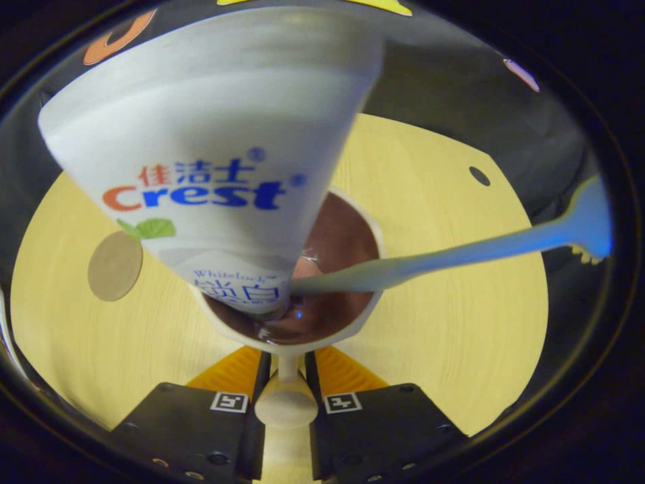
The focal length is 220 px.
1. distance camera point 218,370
Approx. 8.2cm
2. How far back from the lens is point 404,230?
Approx. 23.4cm
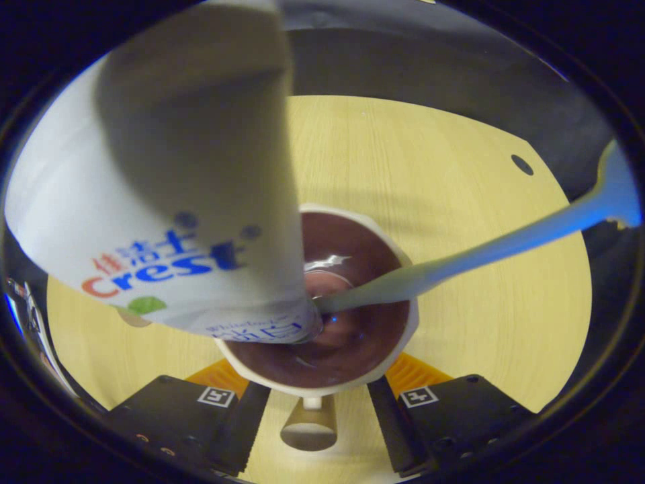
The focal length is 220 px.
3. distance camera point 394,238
Approx. 18.6cm
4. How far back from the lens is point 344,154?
Approx. 23.7cm
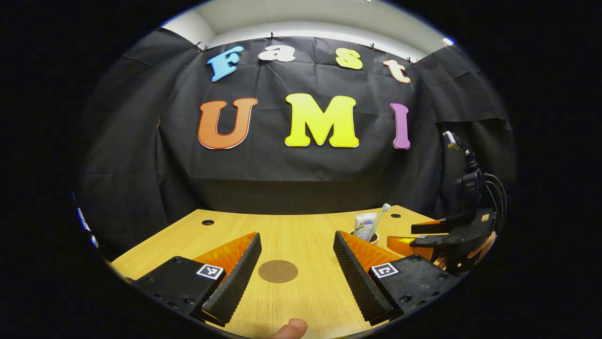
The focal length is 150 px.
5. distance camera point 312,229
Approx. 50.2cm
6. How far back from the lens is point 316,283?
Approx. 23.3cm
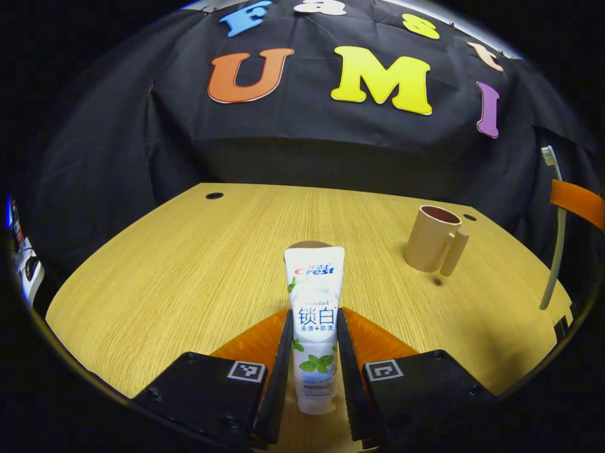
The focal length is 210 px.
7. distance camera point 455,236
Approx. 20.9cm
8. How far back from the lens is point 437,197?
Approx. 62.6cm
